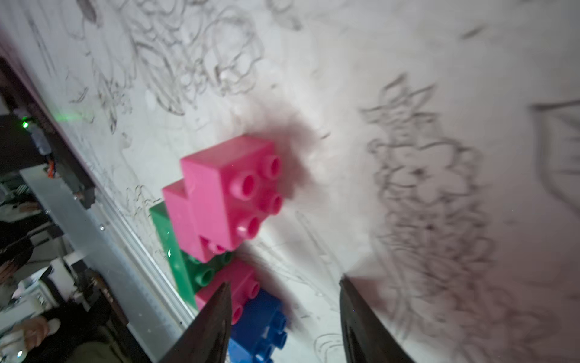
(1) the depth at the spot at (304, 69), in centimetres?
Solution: 6.9 cm.
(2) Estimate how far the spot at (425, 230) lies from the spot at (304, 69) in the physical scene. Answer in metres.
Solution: 0.064 m.
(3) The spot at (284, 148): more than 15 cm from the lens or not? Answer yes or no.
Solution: No.
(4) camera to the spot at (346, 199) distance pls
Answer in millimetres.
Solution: 78 mm.
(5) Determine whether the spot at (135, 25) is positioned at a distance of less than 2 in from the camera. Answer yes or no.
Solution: No.
